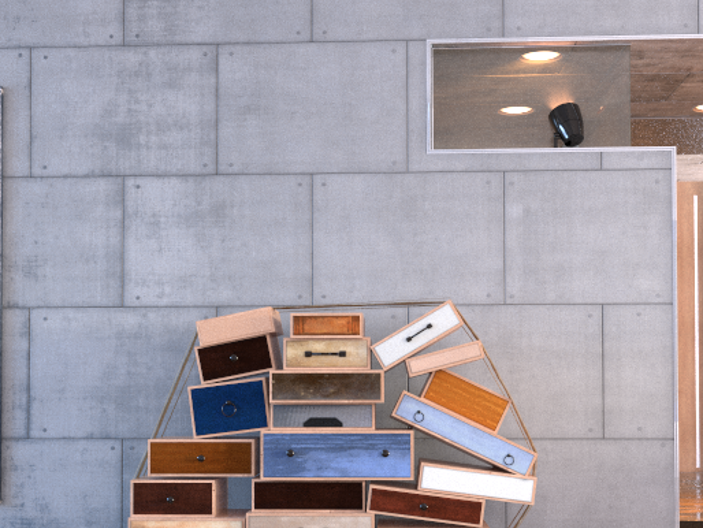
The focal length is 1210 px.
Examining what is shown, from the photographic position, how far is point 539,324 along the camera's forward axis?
630 cm

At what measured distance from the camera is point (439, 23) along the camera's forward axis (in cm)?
649

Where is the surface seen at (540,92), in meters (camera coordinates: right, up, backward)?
(1.00, 0.90, -6.53)

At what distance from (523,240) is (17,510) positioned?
302cm

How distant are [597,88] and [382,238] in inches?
54.8

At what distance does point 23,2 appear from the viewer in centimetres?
657

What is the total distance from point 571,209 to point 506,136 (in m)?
0.53

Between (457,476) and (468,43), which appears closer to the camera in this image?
(457,476)

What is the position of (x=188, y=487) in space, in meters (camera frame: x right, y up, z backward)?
(-0.76, -1.05, -5.59)

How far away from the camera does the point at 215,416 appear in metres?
5.62

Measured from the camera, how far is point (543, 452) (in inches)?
245

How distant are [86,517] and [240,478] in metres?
0.84

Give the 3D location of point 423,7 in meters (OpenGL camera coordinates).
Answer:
(0.37, 1.34, -6.50)

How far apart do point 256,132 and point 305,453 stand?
6.04 ft

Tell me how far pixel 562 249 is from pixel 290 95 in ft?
5.38

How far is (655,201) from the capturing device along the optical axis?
6.34 m

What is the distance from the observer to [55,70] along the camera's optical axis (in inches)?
257

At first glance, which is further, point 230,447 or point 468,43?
point 468,43

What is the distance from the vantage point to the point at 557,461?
6215 mm

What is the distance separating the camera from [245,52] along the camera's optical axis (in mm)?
6503
